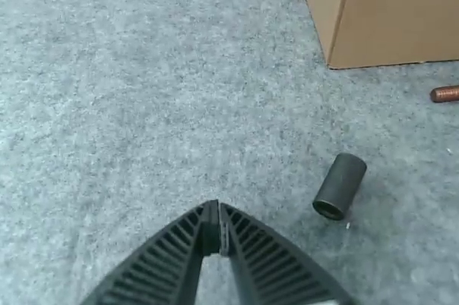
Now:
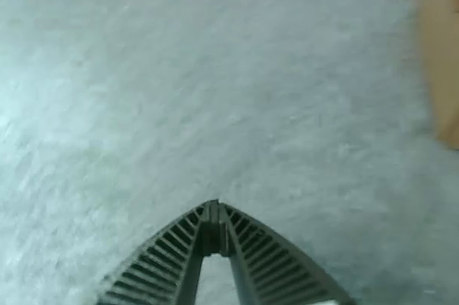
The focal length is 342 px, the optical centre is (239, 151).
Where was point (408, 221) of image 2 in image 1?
[313, 160]
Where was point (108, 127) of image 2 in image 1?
out of view
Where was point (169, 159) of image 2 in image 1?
[34, 153]
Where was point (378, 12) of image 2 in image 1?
out of view
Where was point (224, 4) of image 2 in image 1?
out of view
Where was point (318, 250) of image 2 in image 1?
hidden
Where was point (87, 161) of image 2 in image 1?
out of view
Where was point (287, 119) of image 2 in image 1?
[171, 78]
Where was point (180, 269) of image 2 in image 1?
on the gripper
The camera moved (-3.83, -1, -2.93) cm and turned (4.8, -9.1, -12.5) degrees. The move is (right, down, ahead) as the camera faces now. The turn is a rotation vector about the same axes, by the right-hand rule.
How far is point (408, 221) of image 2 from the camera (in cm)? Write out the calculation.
Same point in image 1: (313, 160)
Lens distortion: small
With the camera's turn undone = (313, 160) rotated by (-4.8, 9.1, 12.5) degrees = (366, 213)
Disparity in x = 366 − 408 = -42 px
Pixels from centre = 366 − 239 = 127 px
Depth = (focal length × move right − pixels from centre × move ahead) ÷ disparity = (342 × (-3.83) − 127 × (-2.93)) ÷ (-42) = (-1309.86 − (-372.11)) ÷ (-42) = -937.75 ÷ (-42) = 22.3 cm
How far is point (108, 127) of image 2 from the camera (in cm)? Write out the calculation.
Same point in image 1: out of view, so can't triangulate
Depth ≈ 28.4 cm
